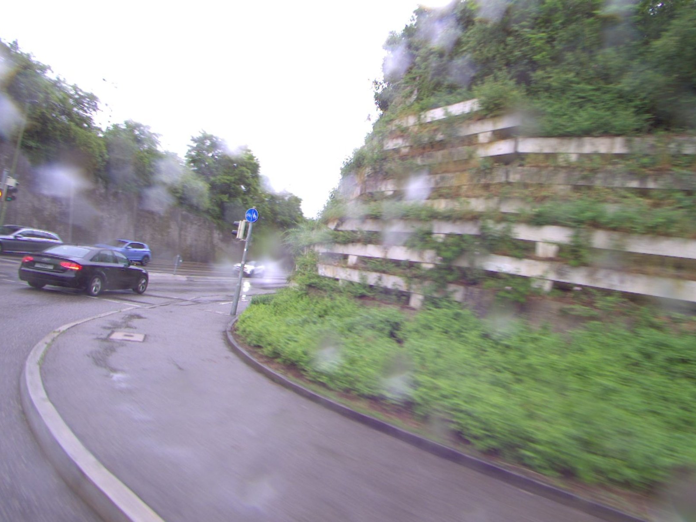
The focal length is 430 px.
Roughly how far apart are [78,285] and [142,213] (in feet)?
87.8

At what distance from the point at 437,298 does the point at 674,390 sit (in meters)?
3.71

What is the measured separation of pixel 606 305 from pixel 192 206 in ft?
142

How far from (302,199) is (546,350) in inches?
2747

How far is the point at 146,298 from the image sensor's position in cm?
1473

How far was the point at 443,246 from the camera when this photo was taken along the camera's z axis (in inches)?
300

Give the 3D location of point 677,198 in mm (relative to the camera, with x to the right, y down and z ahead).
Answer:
(4858, -890, 6127)

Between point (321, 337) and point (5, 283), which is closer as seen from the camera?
point (321, 337)

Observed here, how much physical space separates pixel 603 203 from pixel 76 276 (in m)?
12.6

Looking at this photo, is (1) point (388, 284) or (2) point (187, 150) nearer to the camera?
(1) point (388, 284)

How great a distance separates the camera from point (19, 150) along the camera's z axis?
26165 mm

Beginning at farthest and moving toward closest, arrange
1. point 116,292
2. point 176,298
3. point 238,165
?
point 238,165, point 176,298, point 116,292

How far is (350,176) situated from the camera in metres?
13.5

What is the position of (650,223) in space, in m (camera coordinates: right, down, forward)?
(4.39, -0.53, 6.04)

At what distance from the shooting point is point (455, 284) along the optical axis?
731cm

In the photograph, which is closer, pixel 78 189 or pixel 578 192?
pixel 578 192

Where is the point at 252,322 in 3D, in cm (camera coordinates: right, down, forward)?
(-183, 115, 841)

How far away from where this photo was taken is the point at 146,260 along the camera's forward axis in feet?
103

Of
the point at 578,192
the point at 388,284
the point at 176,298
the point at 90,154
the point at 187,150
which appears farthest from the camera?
the point at 187,150

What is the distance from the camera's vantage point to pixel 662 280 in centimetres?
575

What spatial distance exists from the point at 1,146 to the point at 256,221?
68.6 ft

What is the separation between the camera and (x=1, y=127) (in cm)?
2453

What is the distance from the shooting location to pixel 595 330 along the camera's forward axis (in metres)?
5.70
